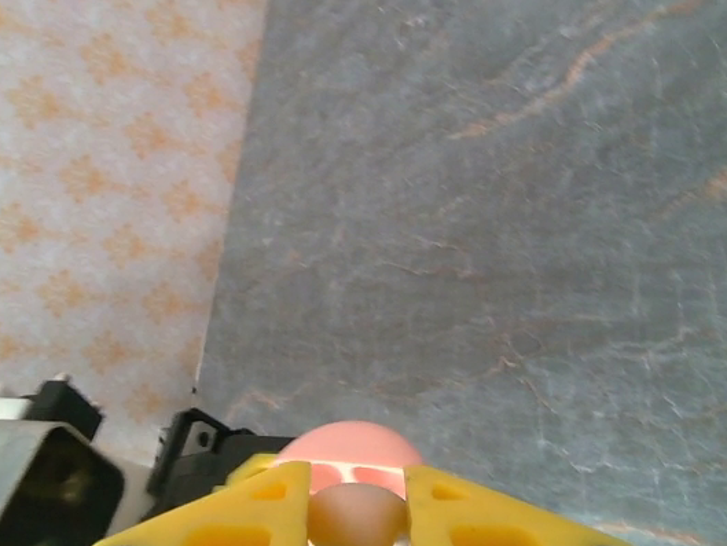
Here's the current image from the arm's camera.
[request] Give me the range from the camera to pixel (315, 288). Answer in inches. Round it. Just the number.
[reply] 20
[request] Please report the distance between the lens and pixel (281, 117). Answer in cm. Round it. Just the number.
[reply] 60
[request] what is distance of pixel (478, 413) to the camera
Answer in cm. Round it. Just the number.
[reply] 34
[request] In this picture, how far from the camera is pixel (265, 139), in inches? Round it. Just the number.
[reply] 25
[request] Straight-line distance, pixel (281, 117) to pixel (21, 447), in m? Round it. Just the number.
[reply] 0.52
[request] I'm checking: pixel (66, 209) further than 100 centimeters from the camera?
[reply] No
